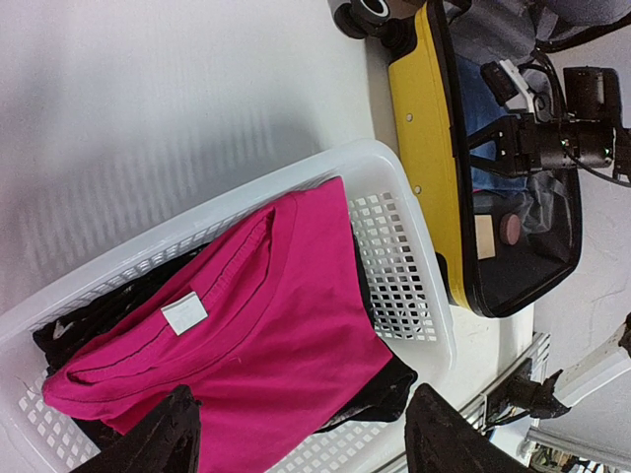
Depth aside, aligning with the basket at (356, 447) needs a move of 5 cm right and 21 cm down.
Counting only the direction the gripper points, the basket at (356, 447) is ahead of the jaw tips by 9 cm.
Relative to my fingers, the pink T-shirt at (286, 347) is on my left.
Looking down the gripper's axis, the fingertips are behind the pink T-shirt at (286, 347) by 14 cm.
